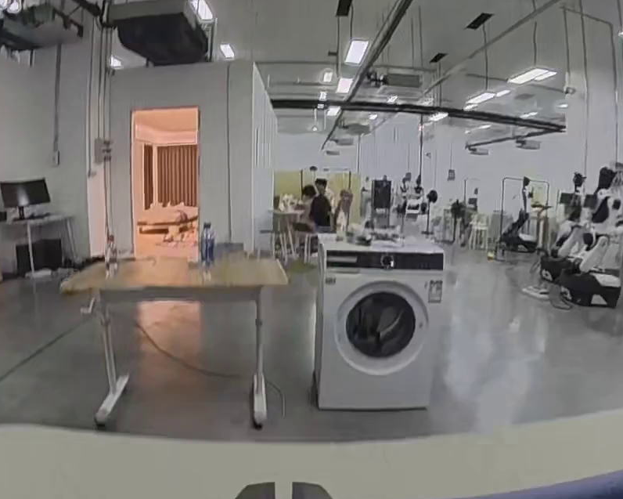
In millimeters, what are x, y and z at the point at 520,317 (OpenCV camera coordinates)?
(2001, 611, 3927)

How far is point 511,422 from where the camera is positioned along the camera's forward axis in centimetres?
201.0

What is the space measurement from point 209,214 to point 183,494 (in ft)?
20.674

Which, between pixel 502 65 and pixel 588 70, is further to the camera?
pixel 502 65

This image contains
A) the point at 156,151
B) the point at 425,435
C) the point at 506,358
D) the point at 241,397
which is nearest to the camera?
the point at 425,435

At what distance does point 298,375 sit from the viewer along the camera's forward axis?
100.87 inches

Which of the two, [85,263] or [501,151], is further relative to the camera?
[501,151]

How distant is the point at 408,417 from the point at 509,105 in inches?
304.82

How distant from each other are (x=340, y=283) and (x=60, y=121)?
571.3cm

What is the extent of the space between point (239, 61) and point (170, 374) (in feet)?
17.880

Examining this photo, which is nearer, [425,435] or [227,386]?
[425,435]

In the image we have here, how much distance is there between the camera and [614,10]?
5639 millimetres

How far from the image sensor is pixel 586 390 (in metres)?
2.357

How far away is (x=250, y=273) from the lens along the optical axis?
2008mm

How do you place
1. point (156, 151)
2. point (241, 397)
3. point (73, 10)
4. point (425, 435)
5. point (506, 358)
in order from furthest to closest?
point (156, 151), point (73, 10), point (506, 358), point (241, 397), point (425, 435)

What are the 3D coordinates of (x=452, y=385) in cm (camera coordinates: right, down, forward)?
(85.5, 79.3, 248.9)

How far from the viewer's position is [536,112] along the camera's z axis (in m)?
7.962

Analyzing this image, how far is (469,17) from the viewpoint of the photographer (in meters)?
8.332

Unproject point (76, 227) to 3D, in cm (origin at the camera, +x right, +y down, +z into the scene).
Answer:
(-346.9, -38.6, 598.1)

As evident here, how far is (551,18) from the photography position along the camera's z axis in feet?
21.423

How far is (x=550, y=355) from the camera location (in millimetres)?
2962

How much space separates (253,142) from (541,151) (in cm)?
556.9

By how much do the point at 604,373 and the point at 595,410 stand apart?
66.1 cm
